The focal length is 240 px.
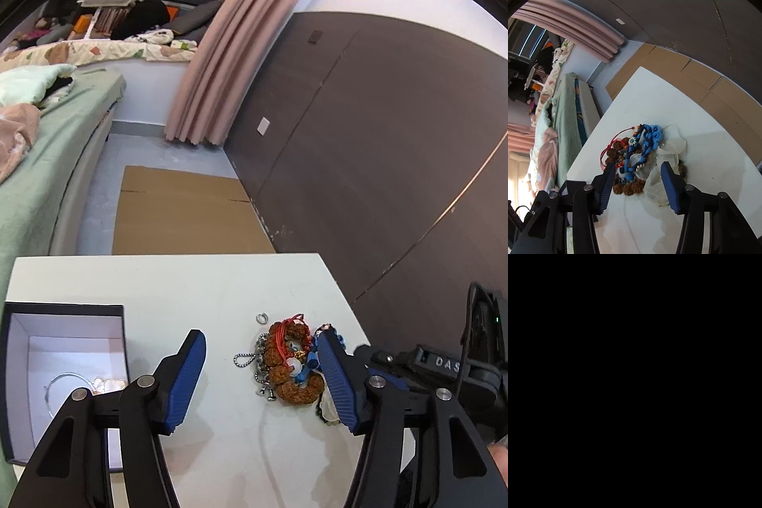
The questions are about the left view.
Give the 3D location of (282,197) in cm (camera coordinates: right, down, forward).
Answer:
(12.7, -25.8, 106.9)

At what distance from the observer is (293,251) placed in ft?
3.27

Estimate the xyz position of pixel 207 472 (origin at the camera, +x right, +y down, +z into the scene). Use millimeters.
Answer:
(-41, 178, 134)

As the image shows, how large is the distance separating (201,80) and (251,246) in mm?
1053

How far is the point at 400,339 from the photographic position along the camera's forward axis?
1.856ft

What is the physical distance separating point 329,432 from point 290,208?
913 mm

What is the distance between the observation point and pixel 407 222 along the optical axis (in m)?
0.58

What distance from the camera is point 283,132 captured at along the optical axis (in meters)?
1.07

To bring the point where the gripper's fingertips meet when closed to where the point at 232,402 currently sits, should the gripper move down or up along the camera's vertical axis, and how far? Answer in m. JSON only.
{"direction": "down", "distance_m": 0.092}

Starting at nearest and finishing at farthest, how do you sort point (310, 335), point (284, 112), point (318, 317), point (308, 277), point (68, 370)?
point (68, 370) → point (310, 335) → point (318, 317) → point (308, 277) → point (284, 112)

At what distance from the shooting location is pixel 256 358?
226 mm

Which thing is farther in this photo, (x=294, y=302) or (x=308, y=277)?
(x=308, y=277)

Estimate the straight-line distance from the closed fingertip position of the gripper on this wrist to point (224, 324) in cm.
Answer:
12.8

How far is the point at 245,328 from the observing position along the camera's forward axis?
0.832 ft

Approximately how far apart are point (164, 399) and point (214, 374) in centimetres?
15.7

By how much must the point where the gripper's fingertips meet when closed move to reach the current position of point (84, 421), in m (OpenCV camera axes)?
(-0.053, 0.003, -0.084)

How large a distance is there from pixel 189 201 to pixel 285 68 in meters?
0.93

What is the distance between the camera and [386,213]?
0.64 meters

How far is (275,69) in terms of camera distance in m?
1.14

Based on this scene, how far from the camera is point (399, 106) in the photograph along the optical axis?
0.56m

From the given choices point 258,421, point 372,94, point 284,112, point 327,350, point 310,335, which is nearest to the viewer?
point 327,350

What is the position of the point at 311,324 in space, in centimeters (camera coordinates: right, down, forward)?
(7.4, 9.0, 29.3)

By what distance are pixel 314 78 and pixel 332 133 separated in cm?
36.3

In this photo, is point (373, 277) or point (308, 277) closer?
point (308, 277)

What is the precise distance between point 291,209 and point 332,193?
230 millimetres

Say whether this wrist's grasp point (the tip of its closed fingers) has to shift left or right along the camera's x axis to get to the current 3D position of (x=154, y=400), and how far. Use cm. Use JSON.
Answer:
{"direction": "left", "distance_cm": 3.5}

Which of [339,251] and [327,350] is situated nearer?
[327,350]
